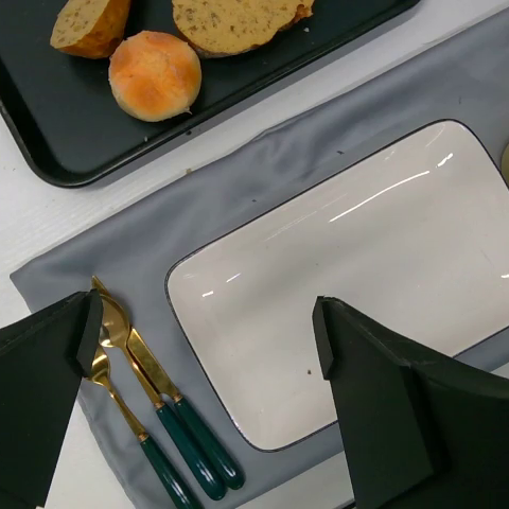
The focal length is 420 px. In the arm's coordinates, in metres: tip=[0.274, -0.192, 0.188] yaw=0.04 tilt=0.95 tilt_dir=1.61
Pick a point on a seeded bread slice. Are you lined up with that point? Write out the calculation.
Seeded bread slice: pixel (88, 31)
Spot straight below the gripper: (214, 295)
Offset right in the image ≈ -0.089 m
Offset up in the image ≈ 0.183 m
Image right, in the arm's axes = (cos(yaw), sin(yaw)) = (cos(0.04), sin(0.04)) = (0.999, 0.040)
Image up, in the arm's axes = (-sin(yaw), cos(yaw)) = (-0.040, 0.999)
Move = offset right × image right + offset up × image up = -0.089 × (0.999, 0.040) + 0.183 × (-0.040, 0.999) = (-0.096, 0.179) m
Target = tip + move = (0.274, -0.192) + (-0.096, 0.179) = (0.178, -0.013) m
Length of the move = √((-0.096)² + 0.179²) = 0.203 m
Lined up (within 0.02 m)? 0.203 ≥ 0.02, so no
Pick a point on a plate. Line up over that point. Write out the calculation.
Plate: pixel (416, 235)
Spot straight below the gripper: (214, 295)
Offset right in the image ≈ 0.149 m
Offset up in the image ≈ 0.045 m
Image right, in the arm's axes = (cos(yaw), sin(yaw)) = (cos(0.04), sin(0.04)) = (0.999, 0.040)
Image up, in the arm's axes = (-sin(yaw), cos(yaw)) = (-0.040, 0.999)
Move = offset right × image right + offset up × image up = 0.149 × (0.999, 0.040) + 0.045 × (-0.040, 0.999) = (0.147, 0.051) m
Target = tip + move = (0.274, -0.192) + (0.147, 0.051) = (0.421, -0.141) m
Length of the move = √(0.147² + 0.051²) = 0.156 m
Lined up before the move (within 0.02 m)? 0.156 ≥ 0.02, so no
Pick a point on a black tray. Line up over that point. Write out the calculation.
Black tray: pixel (71, 132)
Spot straight below the gripper: (214, 295)
Offset right in the image ≈ -0.115 m
Offset up in the image ≈ 0.128 m
Image right, in the arm's axes = (cos(yaw), sin(yaw)) = (cos(0.04), sin(0.04)) = (0.999, 0.040)
Image up, in the arm's axes = (-sin(yaw), cos(yaw)) = (-0.040, 0.999)
Move = offset right × image right + offset up × image up = -0.115 × (0.999, 0.040) + 0.128 × (-0.040, 0.999) = (-0.120, 0.123) m
Target = tip + move = (0.274, -0.192) + (-0.120, 0.123) = (0.154, -0.069) m
Length of the move = √((-0.120)² + 0.123²) = 0.172 m
Lined up before the move (within 0.02 m)? 0.172 ≥ 0.02, so no
